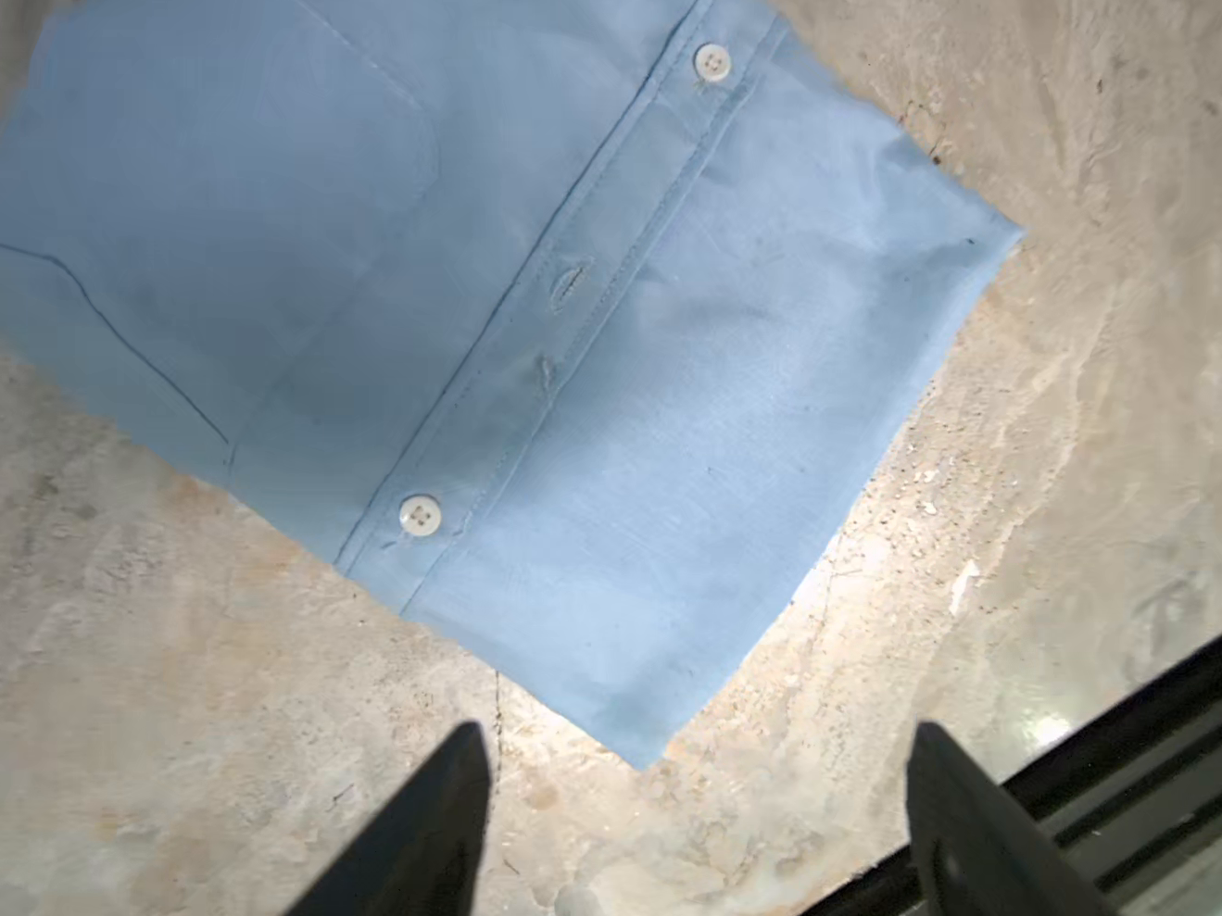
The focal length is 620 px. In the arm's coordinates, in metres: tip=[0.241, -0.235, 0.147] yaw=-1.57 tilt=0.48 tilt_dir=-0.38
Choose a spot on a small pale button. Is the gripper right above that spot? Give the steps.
Small pale button: pixel (422, 514)
Where the gripper would land: (627, 549)
Offset right in the image ~ -0.060 m
Offset up in the image ~ 0.015 m
Image right, in the arm's axes = (cos(yaw), sin(yaw)) = (cos(-1.57), sin(-1.57)) = (0.001, -1.000)
Image up, in the arm's axes = (-sin(yaw), cos(yaw)) = (1.000, 0.001)
Move = offset right * image right + offset up * image up = -0.060 * (0.001, -1.000) + 0.015 * (1.000, 0.001) = (0.015, 0.060) m
Goal = tip + move = (0.241, -0.235) + (0.015, 0.060) = (0.256, -0.175) m
Length of the move = sqrt(0.015**2 + 0.060**2) = 0.062 m
Lined up (within 0.02 m)? 0.062 >= 0.02, so no
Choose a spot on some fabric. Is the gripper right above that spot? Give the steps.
Fabric: pixel (379, 221)
Where the gripper would land: (627, 549)
Offset right in the image ~ -0.070 m
Offset up in the image ~ 0.093 m
Image right, in the arm's axes = (cos(yaw), sin(yaw)) = (cos(-1.57), sin(-1.57)) = (0.001, -1.000)
Image up, in the arm's axes = (-sin(yaw), cos(yaw)) = (1.000, 0.001)
Move = offset right * image right + offset up * image up = -0.070 * (0.001, -1.000) + 0.093 * (1.000, 0.001) = (0.093, 0.070) m
Goal = tip + move = (0.241, -0.235) + (0.093, 0.070) = (0.334, -0.165) m
Length of the move = sqrt(0.093**2 + 0.070**2) = 0.116 m
Lined up (within 0.02 m)? 0.116 >= 0.02, so no
